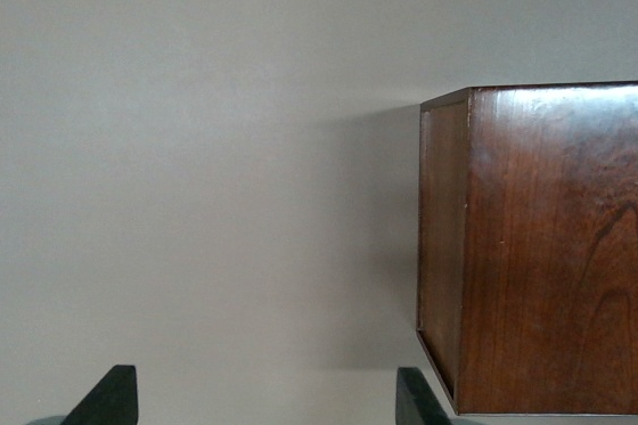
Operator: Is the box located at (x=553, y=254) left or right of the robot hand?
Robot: The box located at (x=553, y=254)? right.
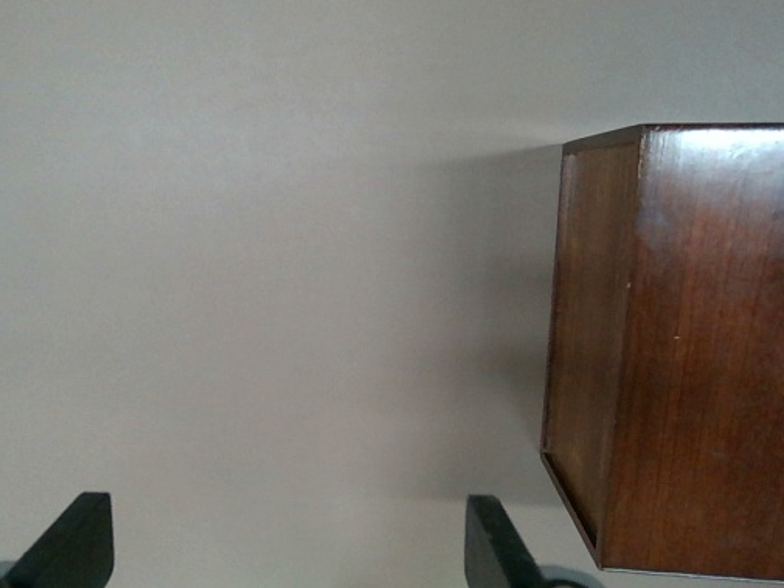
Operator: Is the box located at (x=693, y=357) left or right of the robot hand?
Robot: The box located at (x=693, y=357)? right.
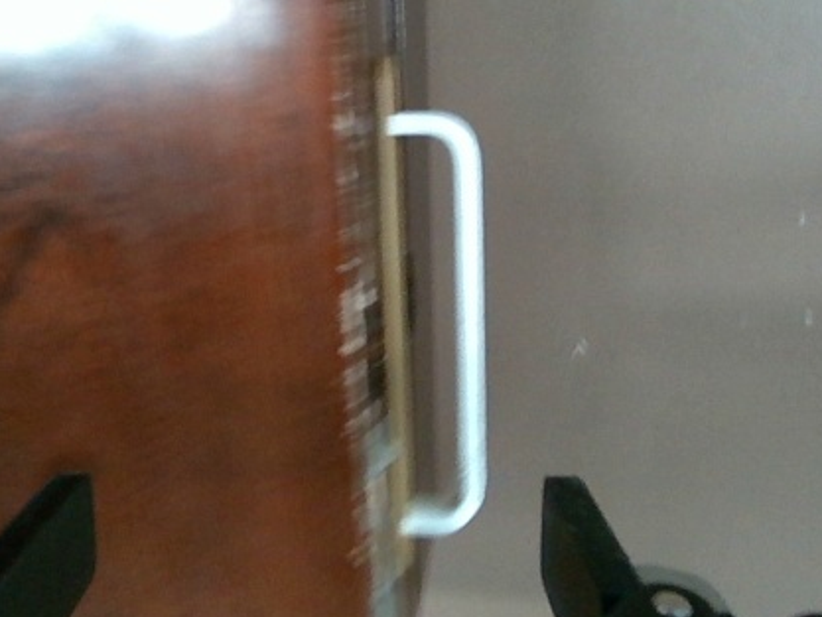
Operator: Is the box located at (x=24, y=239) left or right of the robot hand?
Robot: The box located at (x=24, y=239)? left.
